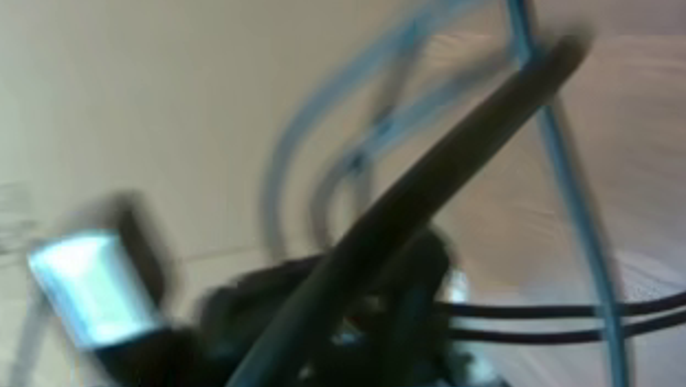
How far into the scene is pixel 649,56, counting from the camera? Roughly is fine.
49 cm
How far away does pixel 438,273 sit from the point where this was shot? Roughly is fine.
24 cm
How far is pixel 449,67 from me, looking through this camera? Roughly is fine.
79 cm
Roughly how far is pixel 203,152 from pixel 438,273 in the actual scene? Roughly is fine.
69 cm
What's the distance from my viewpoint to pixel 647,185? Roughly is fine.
53 cm
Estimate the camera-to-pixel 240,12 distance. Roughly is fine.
87 cm
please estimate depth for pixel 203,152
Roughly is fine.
89 cm
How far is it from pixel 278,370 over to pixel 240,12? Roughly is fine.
83 cm
